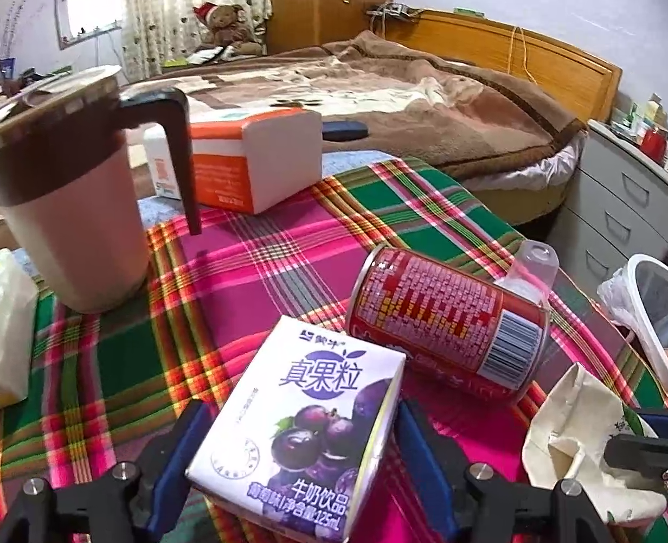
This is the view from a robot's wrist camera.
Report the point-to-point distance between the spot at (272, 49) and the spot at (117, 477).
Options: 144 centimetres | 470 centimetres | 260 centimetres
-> 260 centimetres
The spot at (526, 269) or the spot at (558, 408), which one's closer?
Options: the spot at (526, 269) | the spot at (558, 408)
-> the spot at (558, 408)
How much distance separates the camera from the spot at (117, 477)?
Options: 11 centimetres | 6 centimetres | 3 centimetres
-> 6 centimetres
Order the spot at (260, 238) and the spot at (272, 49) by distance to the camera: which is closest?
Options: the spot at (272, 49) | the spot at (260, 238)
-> the spot at (260, 238)
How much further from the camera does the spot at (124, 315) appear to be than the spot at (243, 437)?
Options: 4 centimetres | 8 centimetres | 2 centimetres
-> 8 centimetres
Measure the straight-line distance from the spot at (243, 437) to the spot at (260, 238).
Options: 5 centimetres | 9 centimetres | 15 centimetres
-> 15 centimetres
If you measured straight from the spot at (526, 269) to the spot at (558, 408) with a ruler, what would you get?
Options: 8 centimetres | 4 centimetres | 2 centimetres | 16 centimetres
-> 8 centimetres
